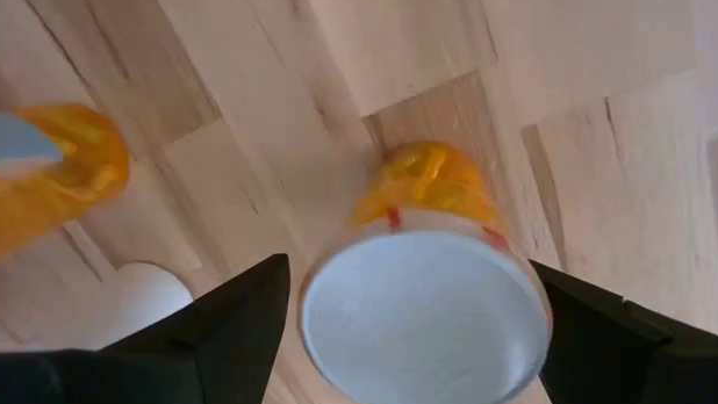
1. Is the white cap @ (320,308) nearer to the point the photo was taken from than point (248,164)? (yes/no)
Yes
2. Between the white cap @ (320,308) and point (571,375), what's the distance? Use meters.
0.05
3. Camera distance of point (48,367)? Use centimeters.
4
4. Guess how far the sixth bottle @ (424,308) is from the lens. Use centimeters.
6
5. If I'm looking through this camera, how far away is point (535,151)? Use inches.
5
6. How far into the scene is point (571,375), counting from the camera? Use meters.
0.08
